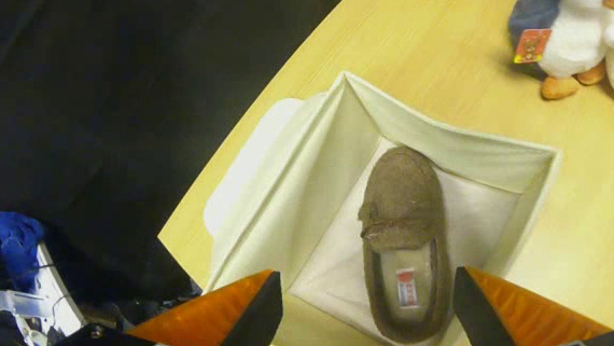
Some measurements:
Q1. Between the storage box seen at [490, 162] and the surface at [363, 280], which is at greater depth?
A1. The surface at [363, 280] is the farther one.

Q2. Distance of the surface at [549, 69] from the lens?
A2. I'd estimate 31.9 centimeters.

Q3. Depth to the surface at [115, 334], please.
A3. Somewhere near 8.6 centimeters.

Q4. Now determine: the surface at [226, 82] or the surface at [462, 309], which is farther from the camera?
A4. The surface at [226, 82] sits farther back.

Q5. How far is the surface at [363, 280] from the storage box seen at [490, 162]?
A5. It's about 21.2 centimeters.

